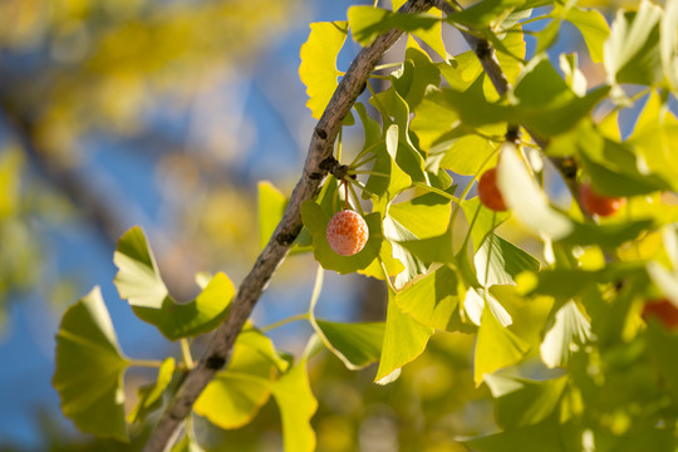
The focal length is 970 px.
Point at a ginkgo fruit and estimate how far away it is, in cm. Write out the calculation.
Position in the image: (599, 201)
Edge pixels: (579, 193), (619, 209)
Size in the image = sqrt((619 - 579)**2 + (209 - 193)**2) = 43 px
Actual size ~ 2.1 cm
Distance from the camera = focal length * actual size / size in the image = 970 * 2.1 / 43 = 47.4 cm
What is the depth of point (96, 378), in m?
0.698
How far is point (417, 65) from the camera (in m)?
0.549
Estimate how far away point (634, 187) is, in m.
0.442
